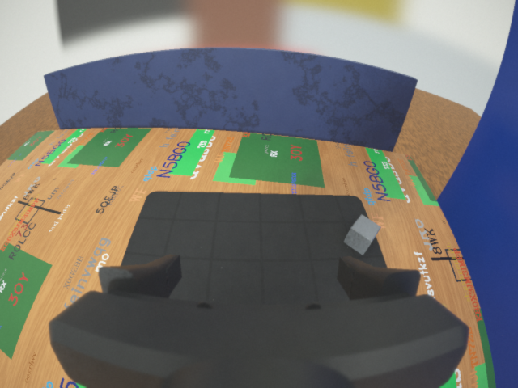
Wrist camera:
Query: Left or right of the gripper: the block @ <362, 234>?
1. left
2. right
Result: 2
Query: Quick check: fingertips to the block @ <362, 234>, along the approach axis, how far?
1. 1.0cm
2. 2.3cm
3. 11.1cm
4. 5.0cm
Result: 3
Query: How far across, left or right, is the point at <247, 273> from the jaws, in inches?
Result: 0.5in to the left
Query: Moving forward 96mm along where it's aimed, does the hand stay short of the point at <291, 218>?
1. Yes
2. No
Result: 1
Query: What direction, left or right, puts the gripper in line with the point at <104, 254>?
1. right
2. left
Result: 2
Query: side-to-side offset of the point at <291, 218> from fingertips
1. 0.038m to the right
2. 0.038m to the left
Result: 1
